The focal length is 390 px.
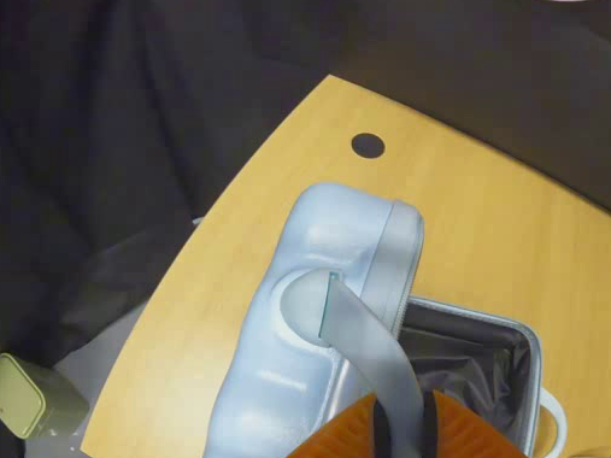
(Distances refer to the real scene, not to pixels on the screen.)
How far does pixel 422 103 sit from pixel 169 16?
504mm

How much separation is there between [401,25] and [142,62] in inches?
20.17

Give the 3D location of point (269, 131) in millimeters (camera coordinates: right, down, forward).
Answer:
(-91, -249, 862)

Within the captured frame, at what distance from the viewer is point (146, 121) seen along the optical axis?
2.576 feet

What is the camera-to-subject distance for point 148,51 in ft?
2.14

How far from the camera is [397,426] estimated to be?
11.5 cm

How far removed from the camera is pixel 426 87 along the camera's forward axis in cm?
55.7

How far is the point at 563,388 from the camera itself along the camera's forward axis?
15.67 inches

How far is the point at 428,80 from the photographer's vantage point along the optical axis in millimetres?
538

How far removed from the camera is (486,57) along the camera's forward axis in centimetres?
44.3

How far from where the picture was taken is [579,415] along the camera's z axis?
0.38 meters

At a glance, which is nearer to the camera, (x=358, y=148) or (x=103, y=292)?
(x=358, y=148)

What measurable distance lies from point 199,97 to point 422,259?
2.016ft

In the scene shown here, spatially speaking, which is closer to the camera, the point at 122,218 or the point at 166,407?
the point at 166,407

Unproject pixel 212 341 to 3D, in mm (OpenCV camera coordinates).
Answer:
(-109, 138, 407)

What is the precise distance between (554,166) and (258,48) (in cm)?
58.4

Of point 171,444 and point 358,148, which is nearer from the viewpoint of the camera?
point 171,444

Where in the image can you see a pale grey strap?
(381, 342)

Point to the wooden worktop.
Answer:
[562, 270]
